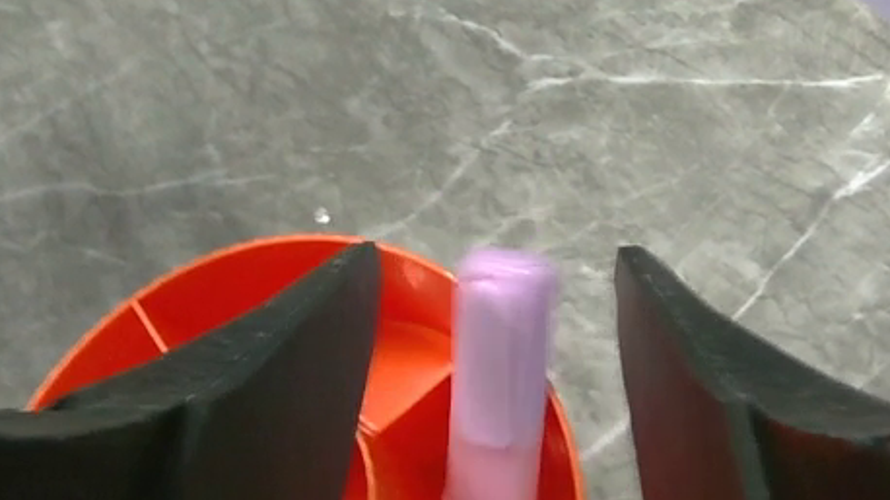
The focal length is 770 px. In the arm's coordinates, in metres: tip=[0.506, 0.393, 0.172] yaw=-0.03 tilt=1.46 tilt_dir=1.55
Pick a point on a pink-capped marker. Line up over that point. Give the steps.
Pink-capped marker: pixel (498, 333)
Spot straight below the gripper: (505, 317)
Gap right in the image: about -0.001 m
Gap up in the image: about -0.003 m
Image right, in the arm's axes = (cos(yaw), sin(yaw)) = (cos(-0.03), sin(-0.03)) = (1.000, -0.030)
Image up, in the arm's axes = (-sin(yaw), cos(yaw)) = (0.030, 1.000)
Move = gap right * image right + gap up * image up = -0.001 * (1.000, -0.030) + (-0.003) * (0.030, 1.000) = (-0.001, -0.003) m
Target = tip + move = (0.506, 0.393) + (-0.001, -0.003) = (0.505, 0.390) m
Length of the move = sqrt((-0.001)^2 + (-0.003)^2) = 0.003 m
Lined up to begin with (within 0.02 m)? 0.003 < 0.02, so yes
